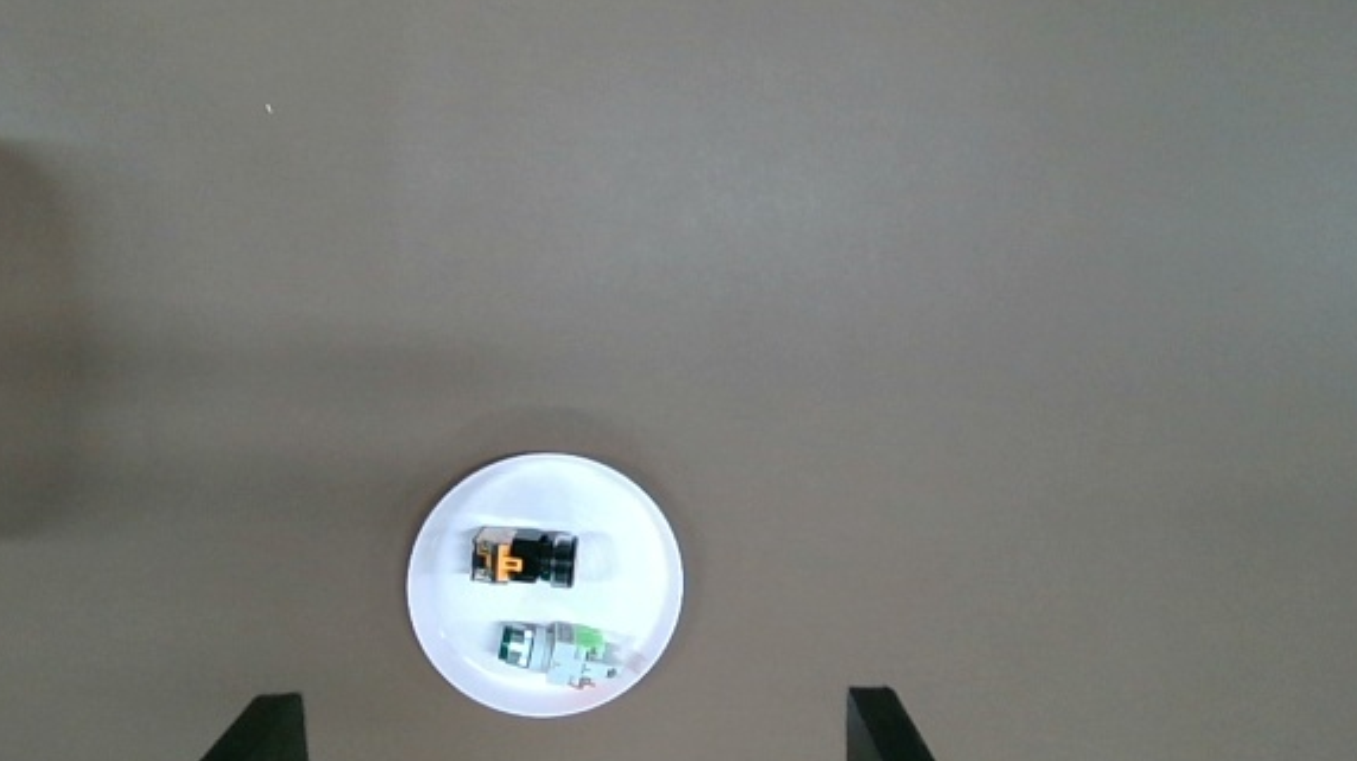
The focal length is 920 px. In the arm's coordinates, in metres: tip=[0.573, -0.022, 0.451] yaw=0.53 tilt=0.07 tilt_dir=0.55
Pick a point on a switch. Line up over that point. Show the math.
Switch: pixel (525, 560)
Where the gripper would land: (565, 385)
Gap right in the picture ~ -0.028 m
Gap up in the picture ~ -0.107 m
Picture right, in the arm's axes = (cos(yaw), sin(yaw)) = (cos(0.53), sin(0.53)) = (0.863, 0.506)
Picture up, in the arm's axes = (-sin(yaw), cos(yaw)) = (-0.506, 0.863)
Move = gap right * picture right + gap up * picture up = -0.028 * (0.863, 0.506) + (-0.107) * (-0.506, 0.863) = (0.030, -0.107) m
Target = tip + move = (0.573, -0.022) + (0.030, -0.107) = (0.603, -0.129) m
Length of the move = sqrt(0.030**2 + (-0.107)**2) = 0.111 m
Lined up before moving (within 0.02 m)? 0.111 >= 0.02, so no
